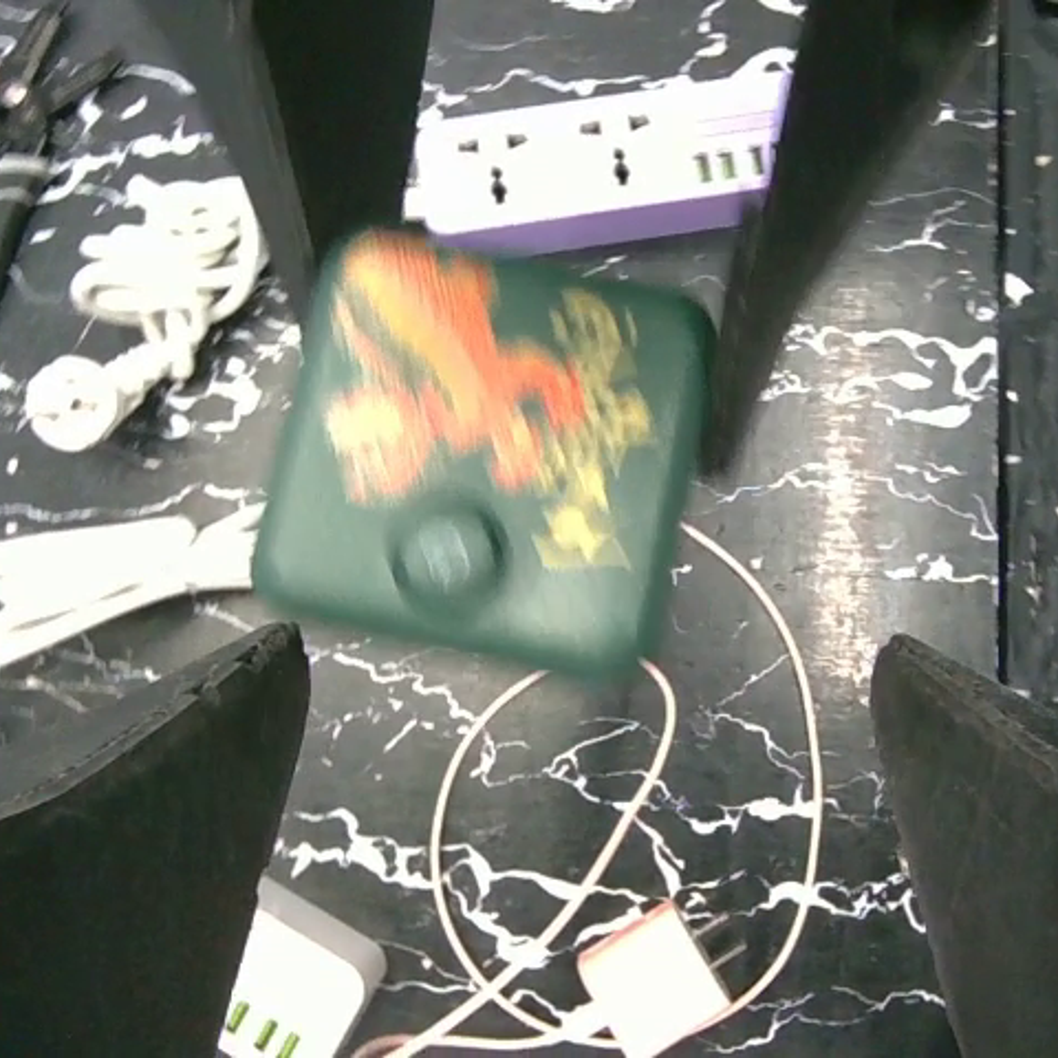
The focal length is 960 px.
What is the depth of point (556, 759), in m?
0.380
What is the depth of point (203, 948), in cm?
11.1
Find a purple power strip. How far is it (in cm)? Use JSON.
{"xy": [600, 166], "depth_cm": 37.7}
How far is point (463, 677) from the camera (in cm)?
38.5
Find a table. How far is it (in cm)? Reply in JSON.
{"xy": [920, 508], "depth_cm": 38.7}
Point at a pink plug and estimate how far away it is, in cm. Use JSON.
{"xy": [649, 986], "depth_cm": 34.4}
